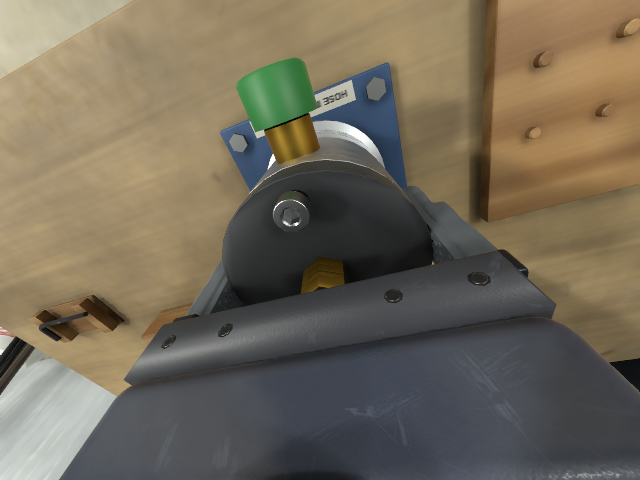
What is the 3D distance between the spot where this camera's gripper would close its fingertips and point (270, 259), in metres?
0.060

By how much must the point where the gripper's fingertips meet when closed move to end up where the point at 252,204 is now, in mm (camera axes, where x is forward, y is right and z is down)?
(-64, -32, -3)

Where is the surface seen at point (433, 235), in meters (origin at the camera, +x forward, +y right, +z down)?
(0.098, 0.049, -0.002)

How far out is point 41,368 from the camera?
6.288 ft

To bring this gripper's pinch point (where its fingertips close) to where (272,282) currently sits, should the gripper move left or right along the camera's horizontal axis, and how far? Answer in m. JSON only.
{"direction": "left", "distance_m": 0.028}

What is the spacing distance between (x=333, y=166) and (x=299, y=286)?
6.1 cm

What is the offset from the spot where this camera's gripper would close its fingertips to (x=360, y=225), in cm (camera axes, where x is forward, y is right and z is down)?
(-6.0, 1.3, 0.5)

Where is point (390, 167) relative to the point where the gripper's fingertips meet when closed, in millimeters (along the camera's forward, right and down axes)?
(57, 61, -57)

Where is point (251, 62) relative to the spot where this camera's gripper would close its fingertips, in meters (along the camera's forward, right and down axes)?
(0.024, -0.059, -0.129)

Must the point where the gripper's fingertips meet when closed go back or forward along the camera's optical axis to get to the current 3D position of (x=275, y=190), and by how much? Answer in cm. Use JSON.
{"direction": "back", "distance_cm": 6.7}

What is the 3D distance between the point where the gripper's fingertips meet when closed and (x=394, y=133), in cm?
10.9

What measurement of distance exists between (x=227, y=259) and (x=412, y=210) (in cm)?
8.5

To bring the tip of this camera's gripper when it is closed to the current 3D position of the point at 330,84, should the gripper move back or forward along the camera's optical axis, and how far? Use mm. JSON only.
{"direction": "forward", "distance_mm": 31}

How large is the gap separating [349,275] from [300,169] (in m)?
0.054

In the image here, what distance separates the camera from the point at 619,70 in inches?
6.51

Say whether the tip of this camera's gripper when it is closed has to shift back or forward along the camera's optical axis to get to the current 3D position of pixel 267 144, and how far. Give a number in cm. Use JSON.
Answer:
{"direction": "forward", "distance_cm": 4.9}

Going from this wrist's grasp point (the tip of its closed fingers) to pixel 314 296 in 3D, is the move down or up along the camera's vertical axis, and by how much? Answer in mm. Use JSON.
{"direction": "down", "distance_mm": 28}

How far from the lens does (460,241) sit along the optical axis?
0.281ft

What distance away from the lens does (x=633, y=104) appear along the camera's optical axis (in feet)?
0.578

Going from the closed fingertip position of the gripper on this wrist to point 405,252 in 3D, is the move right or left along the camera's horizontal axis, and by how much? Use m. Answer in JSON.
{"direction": "right", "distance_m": 0.034}
